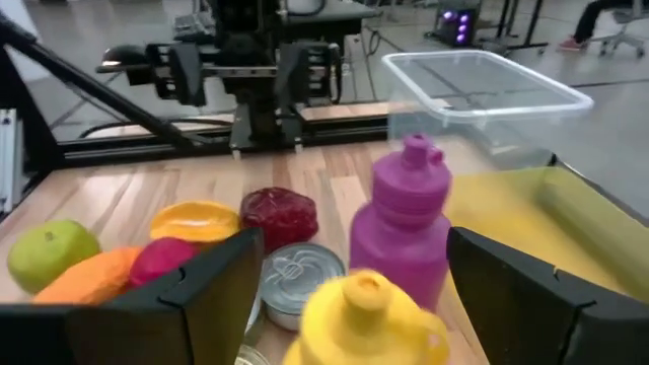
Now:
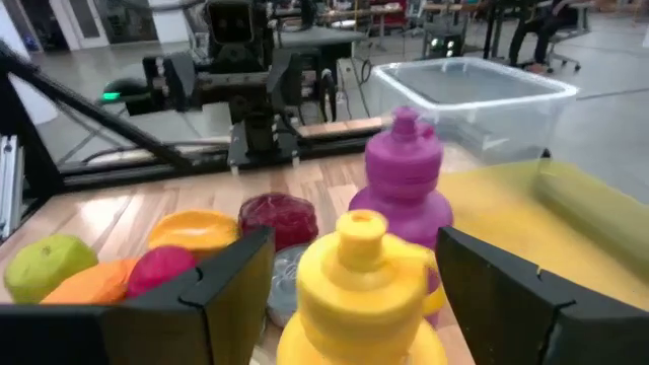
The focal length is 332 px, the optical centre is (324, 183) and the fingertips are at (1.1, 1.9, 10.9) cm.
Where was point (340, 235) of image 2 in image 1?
[344, 295]
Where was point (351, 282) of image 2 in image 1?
[354, 344]
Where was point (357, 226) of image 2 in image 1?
[363, 292]
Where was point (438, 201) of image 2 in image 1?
[441, 225]
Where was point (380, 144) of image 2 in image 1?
[389, 170]
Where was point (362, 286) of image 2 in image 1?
[365, 350]
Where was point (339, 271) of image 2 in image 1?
[342, 331]
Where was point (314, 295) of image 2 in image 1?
[317, 355]
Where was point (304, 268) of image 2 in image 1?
[306, 321]
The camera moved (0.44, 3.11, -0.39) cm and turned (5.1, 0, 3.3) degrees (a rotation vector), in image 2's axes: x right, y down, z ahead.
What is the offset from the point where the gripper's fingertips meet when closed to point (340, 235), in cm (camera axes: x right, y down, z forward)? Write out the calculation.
In image 1: (344, 295)
Lens distortion: small
Corrected for the turn = (344, 295) rotated by (-5.1, 0, -3.3) degrees = (352, 328)
Shift in y = 328 − 235 = 93 px
Pixels from centre = 328 − 183 = 145 px
Depth = (focal length × move down − pixels from centre × move ahead) ÷ shift = (332 × 3.11 − 145 × (-0.39)) ÷ 93 = (1032.52 − (-56.55)) ÷ 93 = 1089.07 ÷ 93 = 11.7 cm
Right of the camera = (x − centre x) × depth ÷ focal length = (340 − 324) × 11.7 ÷ 332 = 0.6 cm
Down from the camera = (y − centre y) × depth ÷ focal length = (235 − 183) × 11.7 ÷ 332 = 1.8 cm
From the fingertips = (right, down, depth) − fingertips = (0.6, 1.8, 11.7) − (1.1, 1.9, 10.9) = (-0.5, -0.1, 0.8) cm
Between the fingers? maybe
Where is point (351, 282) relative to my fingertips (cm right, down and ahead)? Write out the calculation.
In image 1: (354, 344)
Lens distortion: small
Corrected for the turn = (354, 344) rotated by (-5.1, 0, -3.3) degrees = (366, 380)
Shift in y = 380 − 282 = 98 px
Pixels from centre = 380 − 183 = 197 px
Depth = (focal length × move down − pixels from centre × move ahead) ÷ shift = (332 × 3.11 − 197 × (-0.39)) ÷ 98 = (1032.52 − (-76.83)) ÷ 98 = 1109.35 ÷ 98 = 11.3 cm
Right of the camera = (x − centre x) × depth ÷ focal length = (351 − 324) × 11.3 ÷ 332 = 0.9 cm
Down from the camera = (y − centre y) × depth ÷ focal length = (282 − 183) × 11.3 ÷ 332 = 3.4 cm
From the fingertips = (right, down, depth) − fingertips = (0.9, 3.4, 11.3) − (1.1, 1.9, 10.9) = (-0.2, 1.5, 0.4) cm
Between the fingers? maybe
